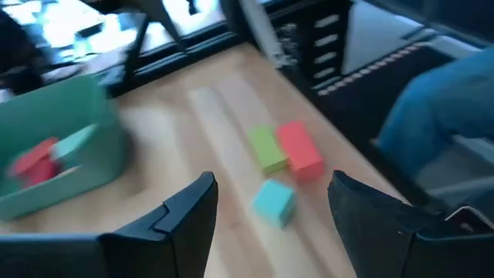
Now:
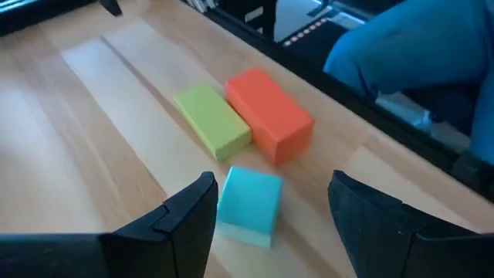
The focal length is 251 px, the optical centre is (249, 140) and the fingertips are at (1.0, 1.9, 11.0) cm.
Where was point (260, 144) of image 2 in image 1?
[291, 168]
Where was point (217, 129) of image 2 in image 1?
[266, 155]
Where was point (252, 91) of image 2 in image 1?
[291, 136]
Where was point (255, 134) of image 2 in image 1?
[288, 162]
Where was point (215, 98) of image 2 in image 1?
[269, 136]
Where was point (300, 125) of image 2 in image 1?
[314, 162]
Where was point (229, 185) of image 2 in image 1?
[263, 189]
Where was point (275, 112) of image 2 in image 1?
[301, 151]
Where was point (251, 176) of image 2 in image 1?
[276, 187]
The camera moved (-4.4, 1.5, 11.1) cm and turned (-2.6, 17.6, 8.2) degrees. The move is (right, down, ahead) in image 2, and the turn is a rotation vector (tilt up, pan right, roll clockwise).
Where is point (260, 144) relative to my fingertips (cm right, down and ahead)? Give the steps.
Same point in image 1: (291, 168)
Lens distortion: small
With the camera's turn undone = (291, 168) rotated by (2.6, -17.6, -8.2) degrees = (216, 156)
Disparity in x = 216 - 260 = -44 px
Pixels from centre = 216 - 249 = -33 px
Depth = (focal length * move right - pixels from centre * move ahead) / disparity = (251 * (-4.4) - (-33) * 11.1) / (-44) = (-1104.4 - (-366.3)) / (-44) = -738.1 / (-44) = 16.8 cm
Right of the camera = (x - centre x) * depth / focal length = (260 - 249) * 16.8 / 251 = 0.7 cm
Down from the camera = (y - centre y) * depth / focal length = (144 - 140) * 16.8 / 251 = 0.3 cm
From the fingertips = (right, down, depth) - fingertips = (0.7, 0.3, 16.8) - (1.0, 1.9, 11.0) = (-0.3, -1.6, 5.8) cm
Between the fingers? no
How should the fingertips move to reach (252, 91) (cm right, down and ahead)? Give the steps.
Same point in image 1: (291, 136)
Lens distortion: small
With the camera's turn undone = (291, 136) rotated by (2.6, -17.6, -8.2) degrees = (212, 124)
Disparity in x = 212 - 252 = -40 px
Pixels from centre = 212 - 249 = -37 px
Depth = (focal length * move right - pixels from centre * move ahead) / disparity = (251 * (-4.4) - (-37) * 11.1) / (-40) = (-1104.4 - (-410.7)) / (-40) = -693.7 / (-40) = 17.3 cm
Right of the camera = (x - centre x) * depth / focal length = (252 - 249) * 17.3 / 251 = 0.2 cm
Down from the camera = (y - centre y) * depth / focal length = (91 - 140) * 17.3 / 251 = -3.4 cm
From the fingertips = (right, down, depth) - fingertips = (0.2, -3.4, 17.3) - (1.0, 1.9, 11.0) = (-0.8, -5.3, 6.3) cm
Between the fingers? no
